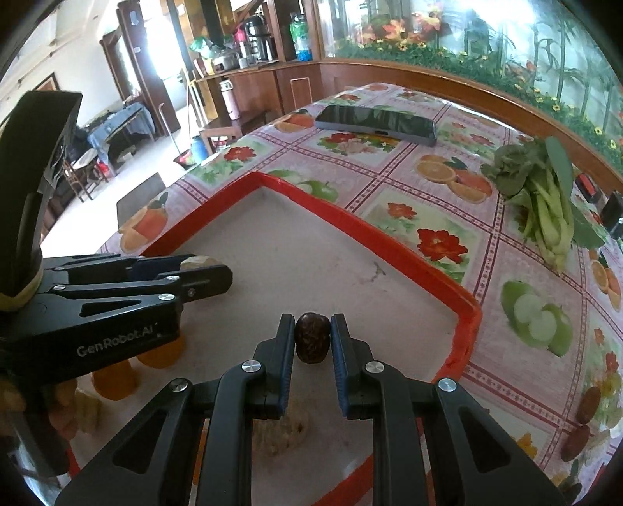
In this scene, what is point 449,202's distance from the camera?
7.28 inches

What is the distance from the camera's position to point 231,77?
108.4 centimetres

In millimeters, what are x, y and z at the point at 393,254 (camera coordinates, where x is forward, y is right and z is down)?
(134, 49, -3)

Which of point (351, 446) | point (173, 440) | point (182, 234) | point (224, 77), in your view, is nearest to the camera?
point (173, 440)

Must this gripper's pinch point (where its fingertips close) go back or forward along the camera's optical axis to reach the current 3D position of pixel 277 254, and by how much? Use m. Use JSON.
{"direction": "forward", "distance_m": 0.041}

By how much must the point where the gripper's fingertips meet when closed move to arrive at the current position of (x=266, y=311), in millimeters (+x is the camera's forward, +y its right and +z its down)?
(16, -28, -4)

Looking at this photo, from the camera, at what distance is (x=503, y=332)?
0.11m

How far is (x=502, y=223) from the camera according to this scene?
16.4 centimetres

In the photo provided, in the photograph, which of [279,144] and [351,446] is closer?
[351,446]

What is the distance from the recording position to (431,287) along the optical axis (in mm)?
122

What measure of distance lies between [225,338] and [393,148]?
25.6cm

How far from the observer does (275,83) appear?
1.02 metres

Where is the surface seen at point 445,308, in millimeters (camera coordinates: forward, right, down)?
(120, 78, 28)

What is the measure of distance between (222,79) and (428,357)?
1.66 meters

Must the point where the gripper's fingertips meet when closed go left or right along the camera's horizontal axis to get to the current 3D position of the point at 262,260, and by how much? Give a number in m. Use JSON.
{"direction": "left", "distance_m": 0.035}

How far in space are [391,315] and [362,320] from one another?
1.7cm

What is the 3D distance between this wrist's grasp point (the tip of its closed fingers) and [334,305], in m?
0.02

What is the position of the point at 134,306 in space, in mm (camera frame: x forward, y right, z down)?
(68, -63, 17)

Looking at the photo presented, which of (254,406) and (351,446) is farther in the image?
(351,446)

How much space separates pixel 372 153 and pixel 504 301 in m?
0.20

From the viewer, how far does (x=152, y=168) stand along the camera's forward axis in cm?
205.9

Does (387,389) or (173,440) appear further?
(387,389)

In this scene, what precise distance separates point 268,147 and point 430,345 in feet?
0.88

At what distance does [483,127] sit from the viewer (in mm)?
271

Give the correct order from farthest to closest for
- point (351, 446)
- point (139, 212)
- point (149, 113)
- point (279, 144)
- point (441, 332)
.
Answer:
1. point (149, 113)
2. point (279, 144)
3. point (139, 212)
4. point (441, 332)
5. point (351, 446)

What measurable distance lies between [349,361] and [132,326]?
0.261ft

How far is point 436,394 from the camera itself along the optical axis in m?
0.06
